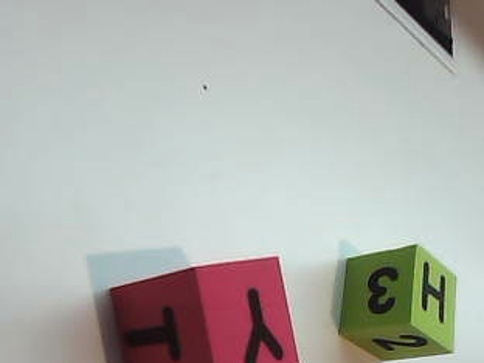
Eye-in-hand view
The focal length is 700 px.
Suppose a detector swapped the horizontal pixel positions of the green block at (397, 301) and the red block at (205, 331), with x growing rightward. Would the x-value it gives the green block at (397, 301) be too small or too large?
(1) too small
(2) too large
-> (1)
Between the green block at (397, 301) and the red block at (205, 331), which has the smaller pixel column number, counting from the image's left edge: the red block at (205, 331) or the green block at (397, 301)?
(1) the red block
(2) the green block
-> (1)
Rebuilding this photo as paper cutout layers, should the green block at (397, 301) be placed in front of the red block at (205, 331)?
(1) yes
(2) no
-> (2)
